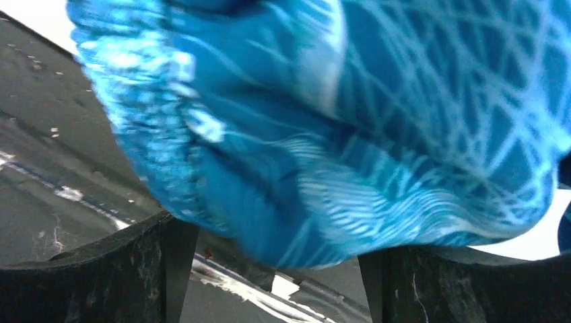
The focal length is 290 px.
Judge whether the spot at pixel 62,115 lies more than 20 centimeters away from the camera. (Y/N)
N.
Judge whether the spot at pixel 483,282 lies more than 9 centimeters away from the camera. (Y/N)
N.
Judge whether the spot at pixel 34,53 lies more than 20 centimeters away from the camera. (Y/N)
N.
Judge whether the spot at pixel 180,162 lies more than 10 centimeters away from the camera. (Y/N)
N.
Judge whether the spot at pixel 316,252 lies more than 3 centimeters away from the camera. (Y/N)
Y.
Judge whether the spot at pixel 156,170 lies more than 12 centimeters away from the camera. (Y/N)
N.
